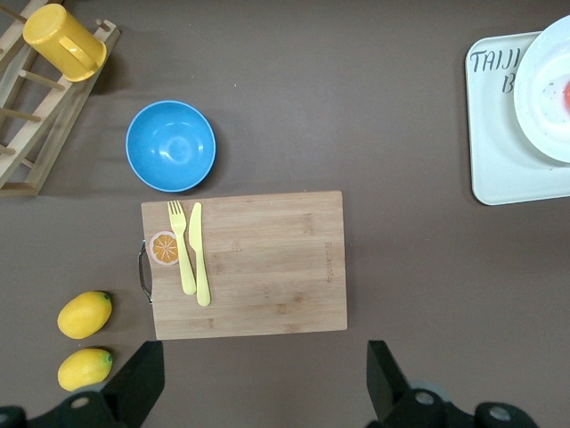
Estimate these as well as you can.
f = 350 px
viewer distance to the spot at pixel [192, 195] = 57.4 cm
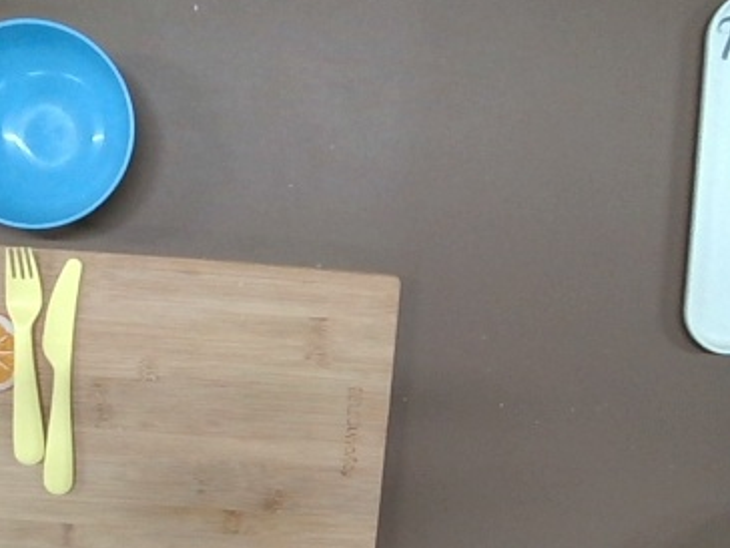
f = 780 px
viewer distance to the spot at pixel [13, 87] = 51.9 cm
